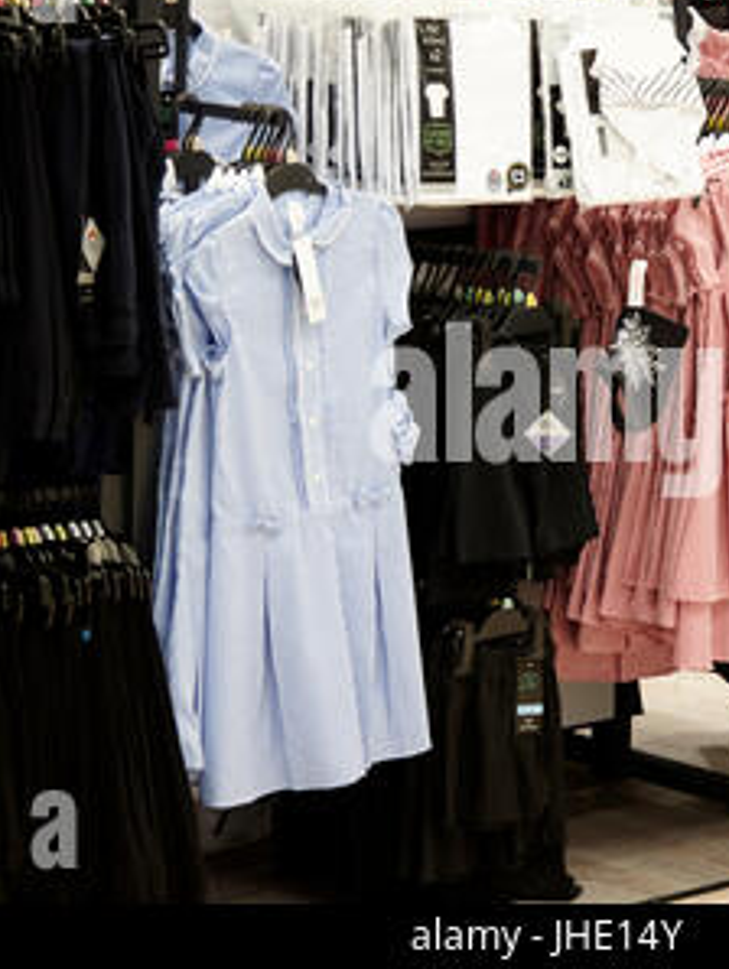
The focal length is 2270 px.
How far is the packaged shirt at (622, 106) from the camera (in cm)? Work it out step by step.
Opposite edges: (631, 7), (631, 204)
Real size: about 37.2 cm
Size in pixels = 204 - 7 = 197 px
Depth = focal length * real size / size in pixels = 2270 * 37.2 / 197 = 428.6 cm
